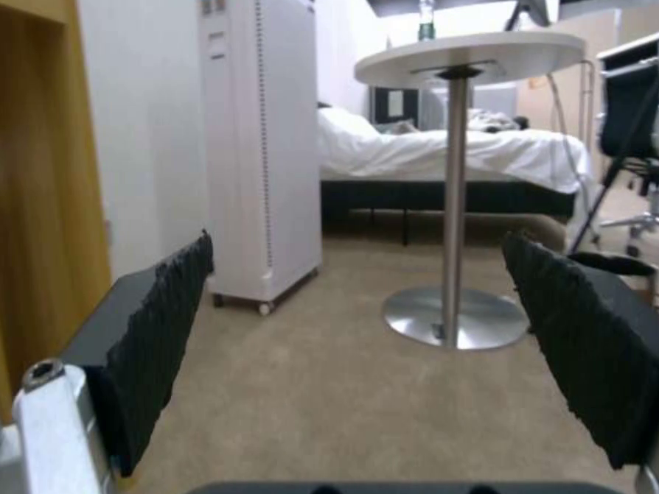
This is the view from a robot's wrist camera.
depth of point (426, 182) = 2.2m
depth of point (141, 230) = 1.5m
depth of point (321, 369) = 1.1m
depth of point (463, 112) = 1.2m
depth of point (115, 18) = 1.4m
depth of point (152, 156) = 1.5m
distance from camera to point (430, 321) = 1.3m
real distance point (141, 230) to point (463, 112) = 1.3m
